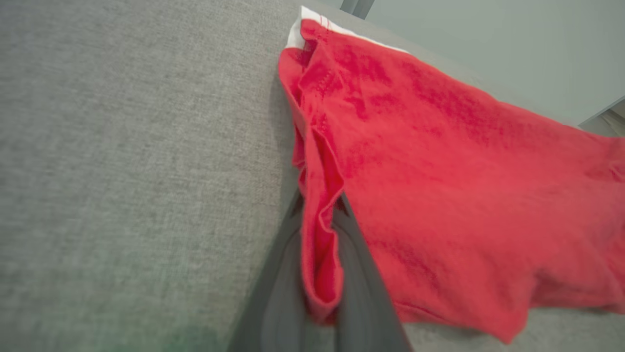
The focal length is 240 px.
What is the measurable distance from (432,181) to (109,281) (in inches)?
5.41

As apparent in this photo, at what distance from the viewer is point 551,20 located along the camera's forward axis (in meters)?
0.557

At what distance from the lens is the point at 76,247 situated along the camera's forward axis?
0.065 meters

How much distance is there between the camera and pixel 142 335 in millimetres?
61

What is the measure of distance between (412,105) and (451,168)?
4.5 cm

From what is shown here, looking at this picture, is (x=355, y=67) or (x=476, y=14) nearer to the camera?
(x=355, y=67)

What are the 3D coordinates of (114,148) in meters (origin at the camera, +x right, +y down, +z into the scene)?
(-0.069, -0.007, 0.082)

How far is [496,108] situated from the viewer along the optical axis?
0.159 meters

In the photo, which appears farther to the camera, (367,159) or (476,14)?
(476,14)

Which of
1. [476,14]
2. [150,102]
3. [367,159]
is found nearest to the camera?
[150,102]

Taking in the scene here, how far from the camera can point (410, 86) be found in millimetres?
151

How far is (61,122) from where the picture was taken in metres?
0.080

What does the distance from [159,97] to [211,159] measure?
3.7cm

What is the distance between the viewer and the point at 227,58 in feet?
0.414

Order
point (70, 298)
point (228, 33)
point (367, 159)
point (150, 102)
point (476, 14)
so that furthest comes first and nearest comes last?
point (476, 14) → point (228, 33) → point (367, 159) → point (150, 102) → point (70, 298)

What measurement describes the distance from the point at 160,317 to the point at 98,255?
0.025 metres

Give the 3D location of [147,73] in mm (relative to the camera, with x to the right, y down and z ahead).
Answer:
(-72, -42, 103)

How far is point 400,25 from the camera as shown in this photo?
578 millimetres

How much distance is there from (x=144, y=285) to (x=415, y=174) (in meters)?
0.121

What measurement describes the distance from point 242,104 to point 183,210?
5.6 centimetres

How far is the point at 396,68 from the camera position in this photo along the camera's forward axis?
15.0cm

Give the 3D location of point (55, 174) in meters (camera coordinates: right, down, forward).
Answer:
(-0.081, 0.002, 0.072)
